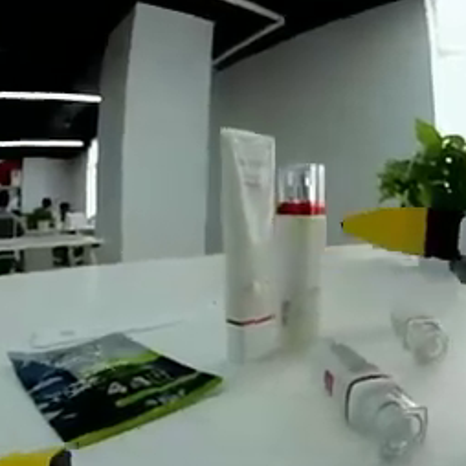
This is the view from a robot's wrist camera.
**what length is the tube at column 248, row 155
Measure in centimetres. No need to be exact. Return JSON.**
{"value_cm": 18}

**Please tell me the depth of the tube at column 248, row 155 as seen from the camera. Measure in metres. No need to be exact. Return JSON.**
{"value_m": 0.30}

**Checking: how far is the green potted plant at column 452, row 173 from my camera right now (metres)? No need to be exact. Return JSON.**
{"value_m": 0.84}

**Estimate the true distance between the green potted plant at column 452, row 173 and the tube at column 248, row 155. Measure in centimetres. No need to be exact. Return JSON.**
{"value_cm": 71}

